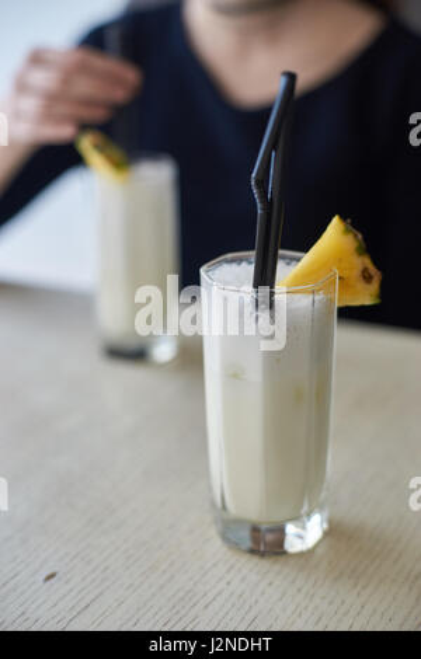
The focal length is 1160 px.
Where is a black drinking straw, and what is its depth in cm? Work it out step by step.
Location: (271, 184)
Opposite edges: (257, 288), (285, 72)
Size in pixels = √((285 − 257)² + (288 − 72)²) = 218 px
Real size ≈ 10.2 cm
Depth = focal length × real size ÷ size in pixels = 1160 × 10.2 ÷ 218 = 54.3 cm
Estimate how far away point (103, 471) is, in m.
0.670
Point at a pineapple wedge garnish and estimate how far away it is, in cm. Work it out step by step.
Location: (344, 262)
Opposite edges: (310, 250), (379, 288)
Size in pixels = √((379 − 310)² + (288 − 250)²) = 79 px
Real size ≈ 3.8 cm
Depth = focal length × real size ÷ size in pixels = 1160 × 3.8 ÷ 79 = 55.8 cm
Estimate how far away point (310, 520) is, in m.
0.603
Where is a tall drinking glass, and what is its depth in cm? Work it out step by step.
Location: (268, 405)
Opposite edges: (251, 254), (274, 551)
Size in pixels = √((274 − 251)² + (551 − 254)²) = 298 px
Real size ≈ 15.0 cm
Depth = focal length × real size ÷ size in pixels = 1160 × 15.0 ÷ 298 = 58.4 cm
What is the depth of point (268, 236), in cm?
54.4
